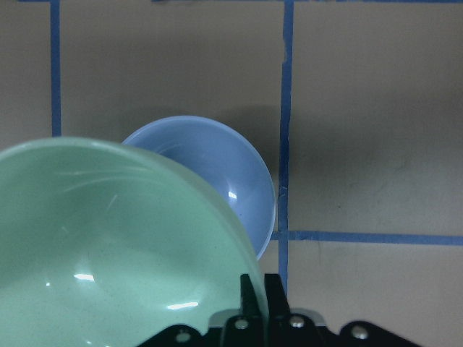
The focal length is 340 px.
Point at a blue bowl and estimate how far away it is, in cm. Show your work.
Pixel: (201, 144)
Edge pixels: (160, 120), (274, 217)
Size in pixels = √((274 − 160)² + (217 − 120)²) = 150 px
Real size ≈ 12.3 cm
Depth = focal length × real size ÷ size in pixels = 340 × 12.3 ÷ 150 = 27.9 cm
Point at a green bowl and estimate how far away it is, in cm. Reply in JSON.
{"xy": [123, 249], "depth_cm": 18.8}
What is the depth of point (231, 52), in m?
0.34
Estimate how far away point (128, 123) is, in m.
0.35
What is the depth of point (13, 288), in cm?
16.7
